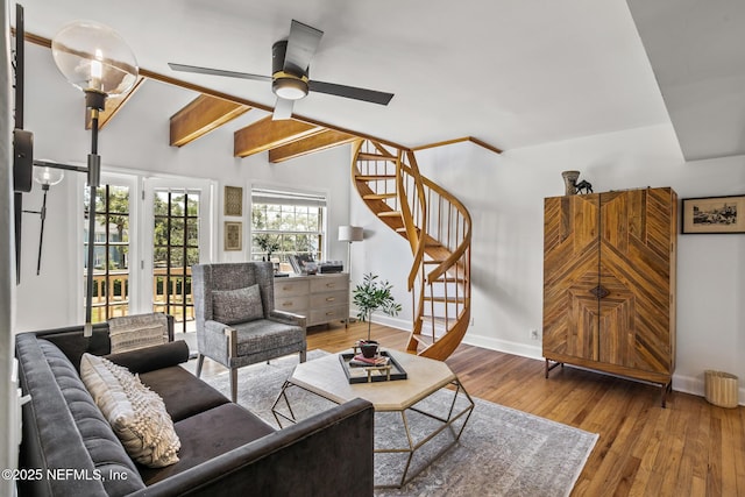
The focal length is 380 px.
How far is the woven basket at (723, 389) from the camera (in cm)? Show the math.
Edges: (721, 371), (721, 407)
Physical size ≈ 28.9 cm
Size in the image = 407 − 371 = 36 px
Distance = focal length × physical size ÷ size in the image = 380 × 28.9 ÷ 36 = 305.1 cm
